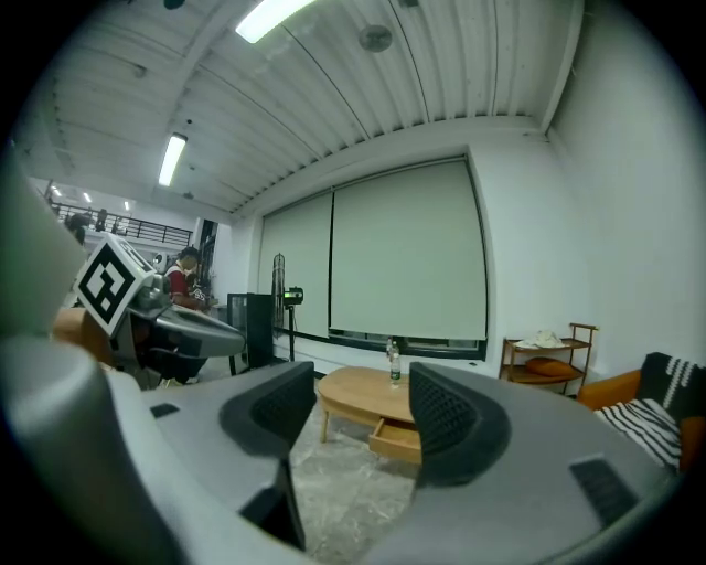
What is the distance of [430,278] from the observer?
1.586 m

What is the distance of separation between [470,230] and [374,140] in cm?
152.8

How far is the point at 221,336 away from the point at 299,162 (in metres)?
2.749

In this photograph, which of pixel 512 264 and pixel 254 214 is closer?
pixel 512 264

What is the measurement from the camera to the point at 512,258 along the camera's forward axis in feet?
3.533

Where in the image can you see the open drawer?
(398, 439)

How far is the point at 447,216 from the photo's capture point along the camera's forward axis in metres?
1.528

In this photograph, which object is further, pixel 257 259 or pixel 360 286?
pixel 257 259

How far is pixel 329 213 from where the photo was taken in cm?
220.5

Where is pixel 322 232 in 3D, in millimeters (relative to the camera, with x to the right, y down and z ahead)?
(-494, -710, 2236)

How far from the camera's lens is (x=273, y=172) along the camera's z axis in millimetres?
2214

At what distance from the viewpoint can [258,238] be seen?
294.1 centimetres

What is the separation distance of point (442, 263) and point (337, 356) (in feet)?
4.952

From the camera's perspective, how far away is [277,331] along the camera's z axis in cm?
140.6

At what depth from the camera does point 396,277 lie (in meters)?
1.745

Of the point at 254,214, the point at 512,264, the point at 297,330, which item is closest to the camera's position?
the point at 512,264

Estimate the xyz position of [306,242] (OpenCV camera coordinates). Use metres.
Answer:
(-0.773, -0.612, 2.379)

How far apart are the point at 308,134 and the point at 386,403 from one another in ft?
8.838
